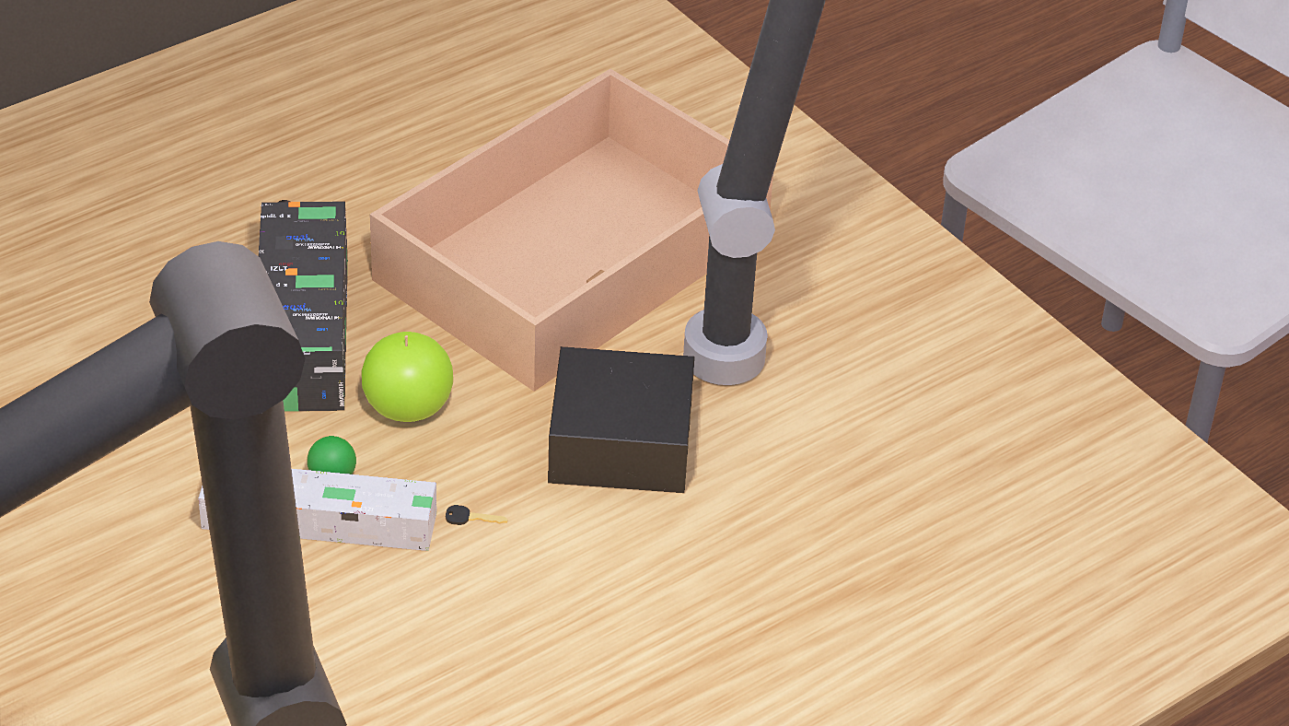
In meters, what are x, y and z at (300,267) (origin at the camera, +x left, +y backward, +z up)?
(0.290, -2.339, 0.080)

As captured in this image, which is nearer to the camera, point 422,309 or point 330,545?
point 330,545

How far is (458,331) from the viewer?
237.7 centimetres

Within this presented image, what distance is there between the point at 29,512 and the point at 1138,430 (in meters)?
0.92

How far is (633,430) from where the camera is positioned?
2229mm

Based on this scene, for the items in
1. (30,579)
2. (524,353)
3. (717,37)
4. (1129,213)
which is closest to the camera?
(30,579)

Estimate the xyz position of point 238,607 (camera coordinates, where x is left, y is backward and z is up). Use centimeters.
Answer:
(26.3, -180.1, -15.9)

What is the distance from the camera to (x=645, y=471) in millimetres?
2242

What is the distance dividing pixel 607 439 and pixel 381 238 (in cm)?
30.9

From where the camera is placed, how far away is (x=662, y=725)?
207.8cm

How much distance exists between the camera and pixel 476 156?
2.45 metres

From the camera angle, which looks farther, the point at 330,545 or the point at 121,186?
the point at 121,186

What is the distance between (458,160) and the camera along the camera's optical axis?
2444 millimetres

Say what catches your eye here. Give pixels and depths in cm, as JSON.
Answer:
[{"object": "box", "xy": [621, 419], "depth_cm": 223.8}, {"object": "ball", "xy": [331, 456], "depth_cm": 222.2}]

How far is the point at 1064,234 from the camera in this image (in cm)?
313.7

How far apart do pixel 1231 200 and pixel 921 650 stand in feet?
4.00

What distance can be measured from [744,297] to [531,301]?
0.700ft

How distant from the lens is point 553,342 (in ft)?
7.62
